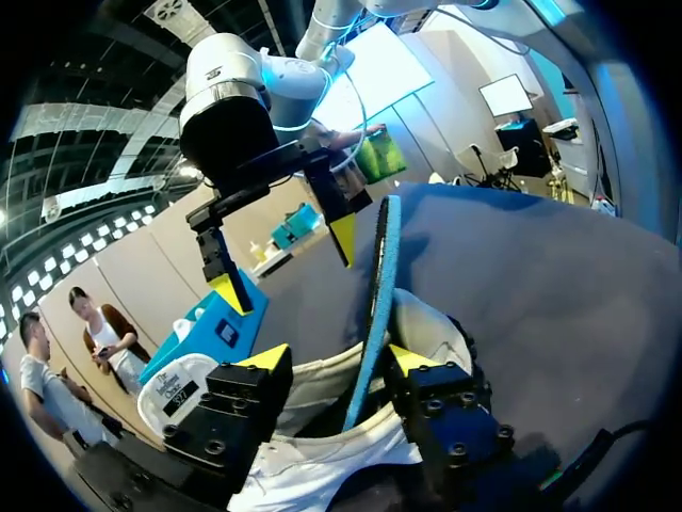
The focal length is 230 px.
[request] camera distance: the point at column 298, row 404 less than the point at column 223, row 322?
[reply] Yes.
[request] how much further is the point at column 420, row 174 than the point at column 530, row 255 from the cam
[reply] About 68.0 inches.
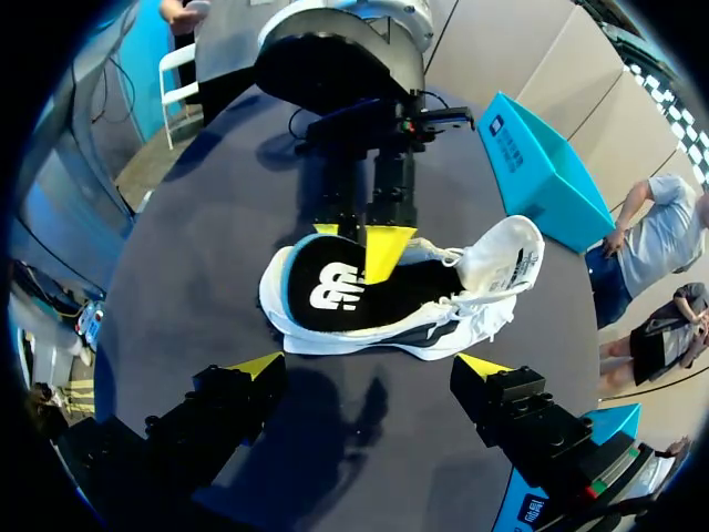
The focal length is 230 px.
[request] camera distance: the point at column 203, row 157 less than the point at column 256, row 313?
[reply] No.
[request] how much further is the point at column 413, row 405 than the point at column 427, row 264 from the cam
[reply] About 1.2 inches.
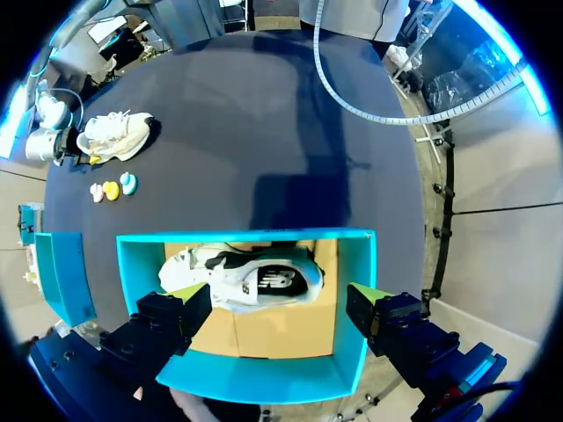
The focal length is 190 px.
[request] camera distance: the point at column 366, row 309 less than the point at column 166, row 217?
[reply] Yes.
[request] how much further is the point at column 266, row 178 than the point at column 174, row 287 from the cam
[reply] About 3.4 inches.
